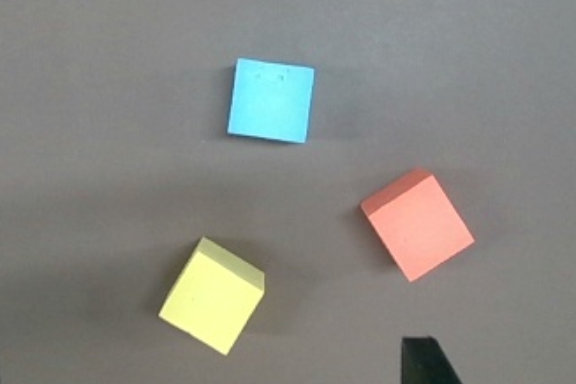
### To reach the orange cube @ x=418, y=226, does the blue block @ x=272, y=103 need to go left or right, judging by the image?
[A] right
[B] left
[A]

### Which horizontal direction in the frame leads the yellow block @ x=210, y=295 to the orange cube @ x=418, y=226?
[A] left
[B] right
[B]

### To bring the yellow block @ x=210, y=295 over to the orange cube @ x=418, y=226, does the robot need to move it down or up in the image?
[A] down
[B] up
[B]

### Does the blue block @ x=272, y=103 have a width below 10 centimeters?
[A] Yes
[B] No
[A]

### Quick check: is the orange cube @ x=418, y=226 narrow enough for fingers that open to 20 centimeters?
[A] Yes
[B] No
[A]

### Does the orange cube @ x=418, y=226 need to move down or up in the image so that it reaches the blue block @ x=272, y=103?
[A] up
[B] down
[A]

